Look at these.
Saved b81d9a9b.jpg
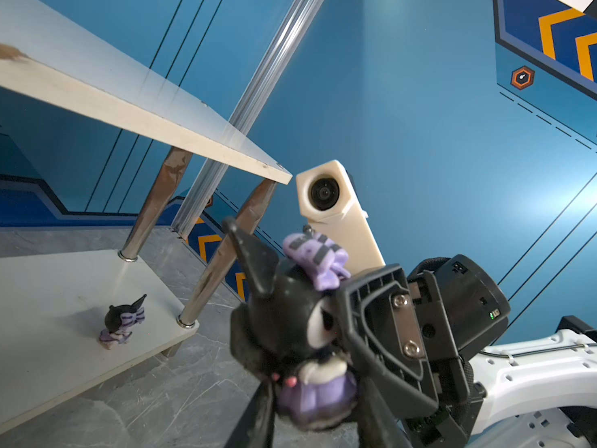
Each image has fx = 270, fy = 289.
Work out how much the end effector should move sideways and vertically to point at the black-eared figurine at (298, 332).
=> 4 millimetres to the left, 27 millimetres up.
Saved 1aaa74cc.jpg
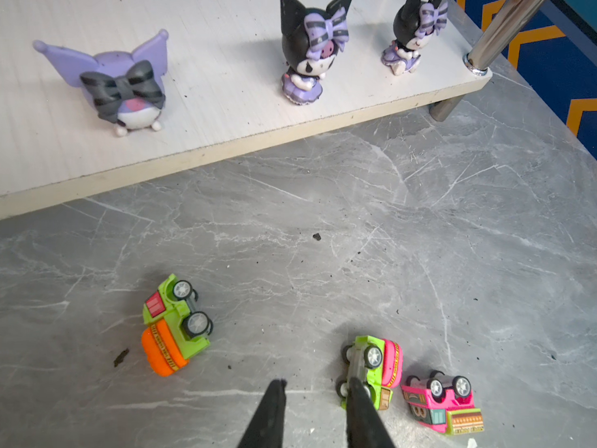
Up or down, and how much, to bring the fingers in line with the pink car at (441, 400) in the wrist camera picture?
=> 91 millimetres down.
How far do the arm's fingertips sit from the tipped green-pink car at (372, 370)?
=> ~103 millimetres.
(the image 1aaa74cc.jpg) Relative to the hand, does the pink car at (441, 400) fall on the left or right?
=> Right.
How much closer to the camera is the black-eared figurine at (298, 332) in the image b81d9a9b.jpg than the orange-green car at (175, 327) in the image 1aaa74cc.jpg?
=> 82 millimetres.
